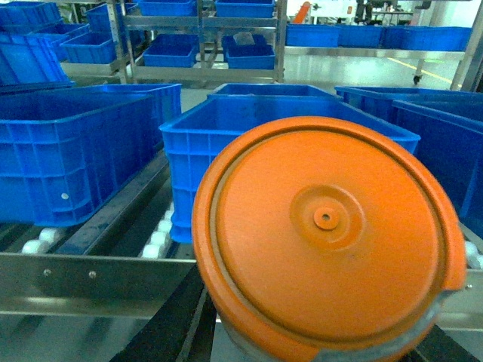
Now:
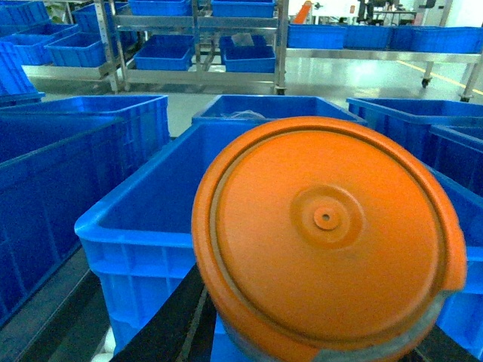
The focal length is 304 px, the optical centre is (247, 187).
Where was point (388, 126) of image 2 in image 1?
[364, 105]
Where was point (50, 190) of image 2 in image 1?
[112, 136]
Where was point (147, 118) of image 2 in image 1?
[166, 101]
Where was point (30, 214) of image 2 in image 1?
[103, 149]
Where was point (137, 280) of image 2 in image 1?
[192, 158]
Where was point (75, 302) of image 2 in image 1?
[134, 207]
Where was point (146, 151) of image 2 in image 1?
hidden
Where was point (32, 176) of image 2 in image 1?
[104, 123]
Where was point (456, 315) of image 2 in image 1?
hidden
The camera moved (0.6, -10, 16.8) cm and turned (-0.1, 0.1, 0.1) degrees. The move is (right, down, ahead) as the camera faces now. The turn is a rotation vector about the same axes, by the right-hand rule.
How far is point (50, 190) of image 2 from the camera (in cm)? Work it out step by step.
Match in image 1: (112, 136)
Lens distortion: small
With the camera's turn undone = (112, 136) rotated by (0.1, -0.1, -0.1) degrees = (111, 136)
Parallax in x = 111 - 50 = 61 px
Pixels from centre = 111 - 247 = -136 px
Depth = (focal length * move right - pixels from centre * move ahead) / parallax = (304 * 0.6 - (-136) * 16.8) / 61 = (182.4 - (-2284.8)) / 61 = 2467.2 / 61 = 40.4 cm
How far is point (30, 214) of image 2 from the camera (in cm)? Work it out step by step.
Match in image 1: (103, 149)
Lens distortion: small
With the camera's turn undone = (103, 149) rotated by (0.1, -0.1, -0.1) degrees = (102, 149)
Parallax in x = 102 - 30 = 72 px
Pixels from centre = 102 - 247 = -145 px
Depth = (focal length * move right - pixels from centre * move ahead) / parallax = (304 * 0.6 - (-145) * 16.8) / 72 = (182.4 - (-2436)) / 72 = 2618.4 / 72 = 36.4 cm
